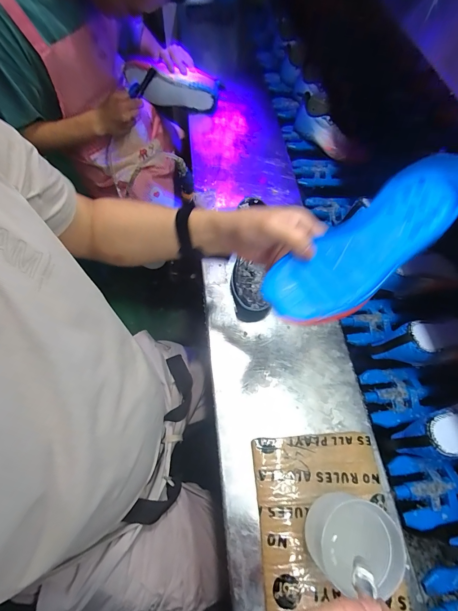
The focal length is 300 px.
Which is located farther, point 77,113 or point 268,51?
point 268,51

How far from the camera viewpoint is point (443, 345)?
0.51 meters

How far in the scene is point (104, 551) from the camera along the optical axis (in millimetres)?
429

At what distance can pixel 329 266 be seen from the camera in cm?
33.3

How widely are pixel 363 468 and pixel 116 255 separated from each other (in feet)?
1.56

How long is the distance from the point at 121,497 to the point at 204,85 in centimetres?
89.9

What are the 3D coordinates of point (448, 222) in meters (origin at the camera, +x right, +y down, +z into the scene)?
(0.238, -0.090, 0.320)

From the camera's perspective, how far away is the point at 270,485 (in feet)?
1.34

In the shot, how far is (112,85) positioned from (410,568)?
1.04 meters

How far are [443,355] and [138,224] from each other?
1.778ft

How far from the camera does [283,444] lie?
431 mm

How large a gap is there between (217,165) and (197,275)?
0.891 ft

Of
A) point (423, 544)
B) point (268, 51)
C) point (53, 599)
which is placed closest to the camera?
point (53, 599)

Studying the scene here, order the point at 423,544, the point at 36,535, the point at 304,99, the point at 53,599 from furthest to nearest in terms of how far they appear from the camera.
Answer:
the point at 304,99
the point at 423,544
the point at 53,599
the point at 36,535

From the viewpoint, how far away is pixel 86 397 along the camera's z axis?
0.923 ft

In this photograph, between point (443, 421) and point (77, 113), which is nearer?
point (443, 421)

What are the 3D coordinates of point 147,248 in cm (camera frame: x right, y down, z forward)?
(-11.5, -8.0, 41.6)

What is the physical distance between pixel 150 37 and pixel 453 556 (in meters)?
1.35

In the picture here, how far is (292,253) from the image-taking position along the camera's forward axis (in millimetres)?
332

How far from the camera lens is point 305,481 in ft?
1.35

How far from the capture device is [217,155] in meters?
0.72

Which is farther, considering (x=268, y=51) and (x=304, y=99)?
(x=268, y=51)

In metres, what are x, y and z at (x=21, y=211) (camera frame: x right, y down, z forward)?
(-0.185, -0.084, 0.264)
